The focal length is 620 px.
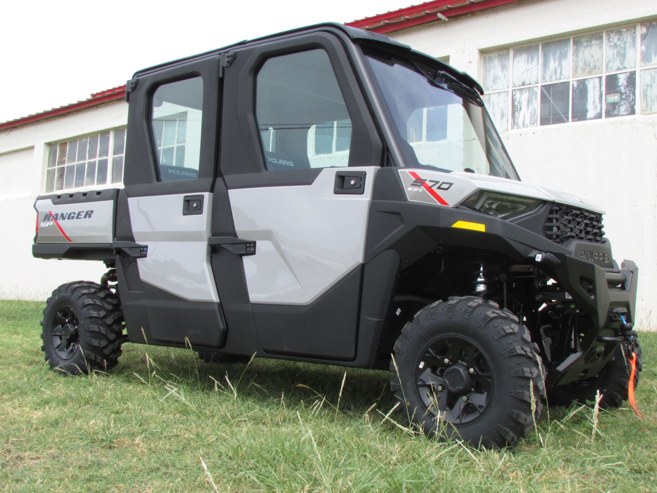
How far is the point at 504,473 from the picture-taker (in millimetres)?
2600

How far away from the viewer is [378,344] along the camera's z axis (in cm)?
341

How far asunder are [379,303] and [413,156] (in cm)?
83

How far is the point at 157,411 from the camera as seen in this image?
371cm

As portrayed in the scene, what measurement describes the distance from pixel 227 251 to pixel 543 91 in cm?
663

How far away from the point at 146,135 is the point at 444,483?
11.3 ft

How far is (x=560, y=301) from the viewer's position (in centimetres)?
321

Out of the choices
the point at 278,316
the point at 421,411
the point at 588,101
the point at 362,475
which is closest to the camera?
the point at 362,475

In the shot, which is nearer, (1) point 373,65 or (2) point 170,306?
(1) point 373,65

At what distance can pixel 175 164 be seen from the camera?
4500 mm

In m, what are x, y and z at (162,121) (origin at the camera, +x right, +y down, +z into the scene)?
(-1.25, -0.94, 4.65)

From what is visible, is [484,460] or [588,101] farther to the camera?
[588,101]

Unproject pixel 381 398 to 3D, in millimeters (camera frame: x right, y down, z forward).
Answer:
(363, 1041, 4246)

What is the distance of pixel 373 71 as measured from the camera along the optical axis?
3.54 m

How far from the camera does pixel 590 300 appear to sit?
3.00 metres

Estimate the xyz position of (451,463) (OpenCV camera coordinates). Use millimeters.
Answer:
(539, 951, 2715)

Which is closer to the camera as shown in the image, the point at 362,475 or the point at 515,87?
the point at 362,475

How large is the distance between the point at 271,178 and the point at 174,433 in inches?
62.0

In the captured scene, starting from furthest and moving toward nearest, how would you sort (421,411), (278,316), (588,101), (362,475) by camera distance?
(588,101) → (278,316) → (421,411) → (362,475)

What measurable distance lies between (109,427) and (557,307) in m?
2.56

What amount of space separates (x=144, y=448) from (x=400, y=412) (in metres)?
1.46

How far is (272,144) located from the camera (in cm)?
395

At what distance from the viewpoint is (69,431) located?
10.8 ft
